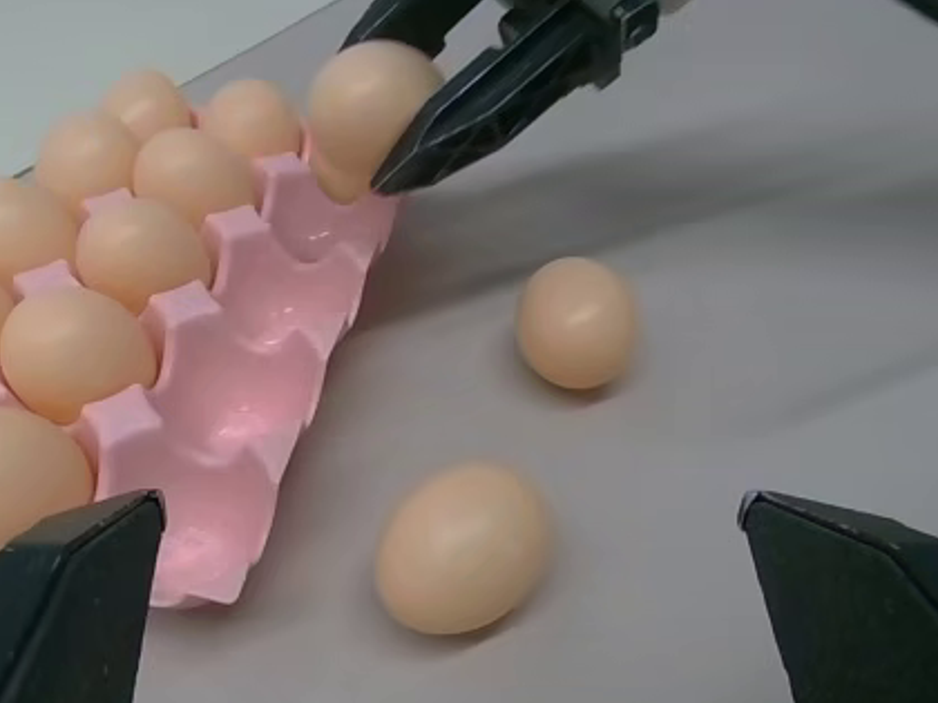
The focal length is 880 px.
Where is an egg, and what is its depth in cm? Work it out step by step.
Position in the image: (467, 541)
Endpoints: (395, 618), (530, 484)
Span in the image = sqrt((530 - 395)**2 + (618 - 484)**2) = 190 px
Physical span ~ 4.5 cm
Depth = focal length * physical span / span in the image = 880 * 4.5 / 190 = 20.8 cm
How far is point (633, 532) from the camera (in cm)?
23.8
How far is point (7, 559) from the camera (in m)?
0.075
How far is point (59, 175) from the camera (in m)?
0.291
